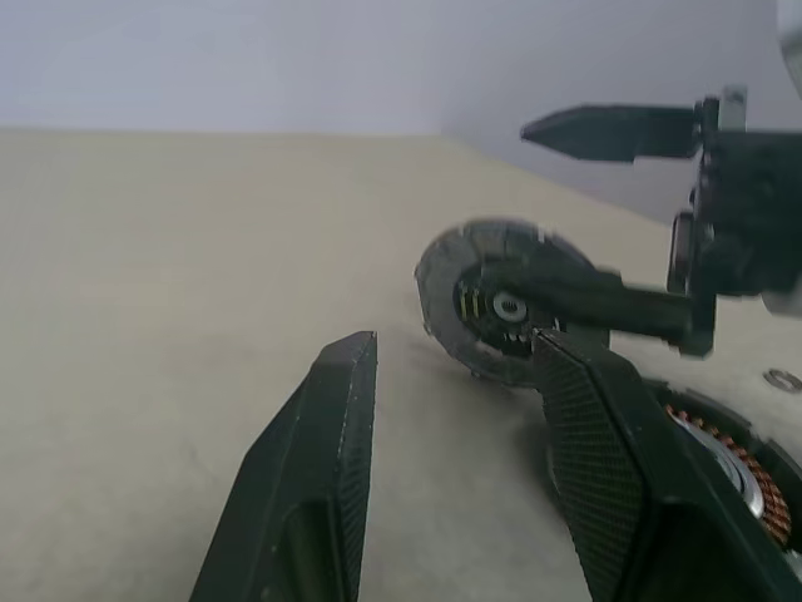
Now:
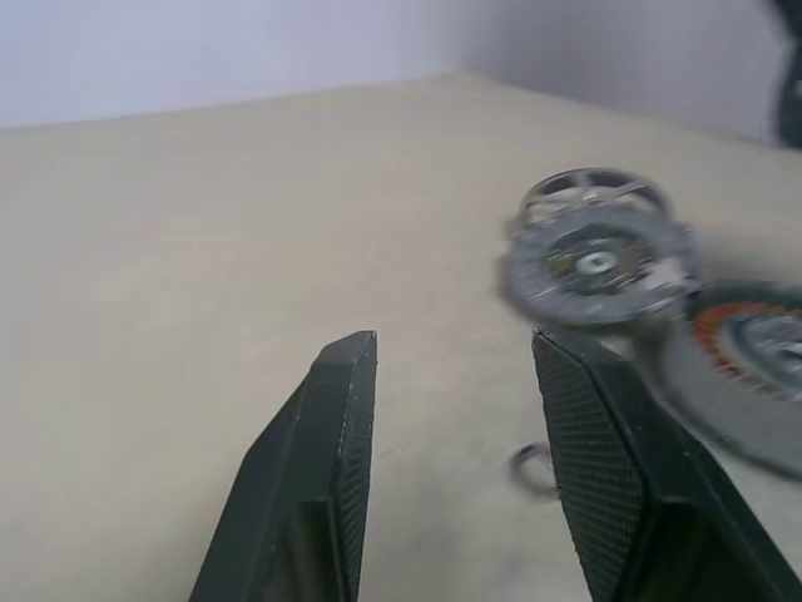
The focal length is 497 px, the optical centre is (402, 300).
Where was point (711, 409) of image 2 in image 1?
hidden
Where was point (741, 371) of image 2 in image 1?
hidden
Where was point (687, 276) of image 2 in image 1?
hidden
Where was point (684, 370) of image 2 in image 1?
hidden
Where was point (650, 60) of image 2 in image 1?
hidden
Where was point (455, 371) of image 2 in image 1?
hidden
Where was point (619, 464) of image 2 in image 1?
on the gripper
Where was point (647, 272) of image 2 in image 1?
hidden
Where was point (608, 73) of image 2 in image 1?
hidden
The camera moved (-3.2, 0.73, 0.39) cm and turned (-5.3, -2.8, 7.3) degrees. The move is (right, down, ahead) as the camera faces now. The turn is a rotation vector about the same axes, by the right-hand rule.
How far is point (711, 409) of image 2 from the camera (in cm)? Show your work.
Match in image 1: hidden, so can't triangulate
Depth ≈ 17.3 cm
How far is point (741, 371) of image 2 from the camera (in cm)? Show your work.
Match in image 1: hidden, so can't triangulate
Depth ≈ 17.5 cm
